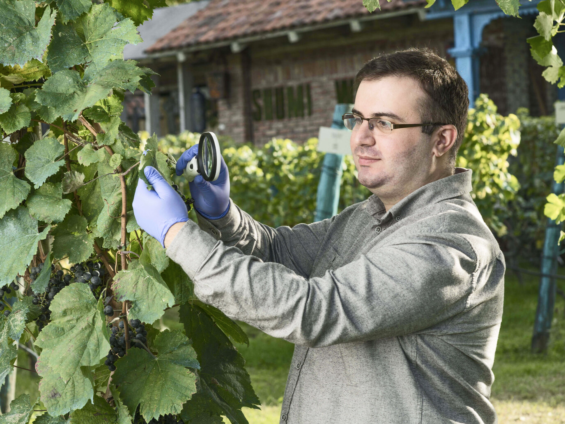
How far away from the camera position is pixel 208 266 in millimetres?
1431

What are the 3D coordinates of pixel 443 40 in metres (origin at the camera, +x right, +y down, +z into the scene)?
(2.66, -2.83, 10.57)

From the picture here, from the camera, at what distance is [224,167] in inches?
74.3

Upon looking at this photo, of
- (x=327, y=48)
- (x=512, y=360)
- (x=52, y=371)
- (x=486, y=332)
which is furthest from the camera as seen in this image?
(x=327, y=48)

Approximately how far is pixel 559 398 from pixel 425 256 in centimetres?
380

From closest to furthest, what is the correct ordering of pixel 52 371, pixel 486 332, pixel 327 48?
1. pixel 52 371
2. pixel 486 332
3. pixel 327 48

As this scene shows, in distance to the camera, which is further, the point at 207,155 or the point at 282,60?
the point at 282,60

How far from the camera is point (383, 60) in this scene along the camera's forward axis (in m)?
1.83

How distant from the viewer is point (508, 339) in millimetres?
6108

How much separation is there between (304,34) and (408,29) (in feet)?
5.99

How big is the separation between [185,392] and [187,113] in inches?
467

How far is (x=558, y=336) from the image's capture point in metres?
5.95

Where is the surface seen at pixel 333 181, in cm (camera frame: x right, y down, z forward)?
(35, -21, 448)

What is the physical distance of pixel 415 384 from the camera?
161cm

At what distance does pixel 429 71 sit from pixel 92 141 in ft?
3.05

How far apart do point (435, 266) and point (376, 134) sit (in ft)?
1.65

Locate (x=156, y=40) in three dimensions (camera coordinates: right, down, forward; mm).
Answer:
(-2866, -3904, 14629)

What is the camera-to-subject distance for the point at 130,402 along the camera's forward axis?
1536 mm

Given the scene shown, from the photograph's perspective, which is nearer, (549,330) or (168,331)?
(168,331)

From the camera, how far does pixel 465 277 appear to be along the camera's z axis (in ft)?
4.98

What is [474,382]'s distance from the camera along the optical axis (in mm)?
1727

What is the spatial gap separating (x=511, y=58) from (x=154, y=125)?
7.11m

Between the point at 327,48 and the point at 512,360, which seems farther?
the point at 327,48
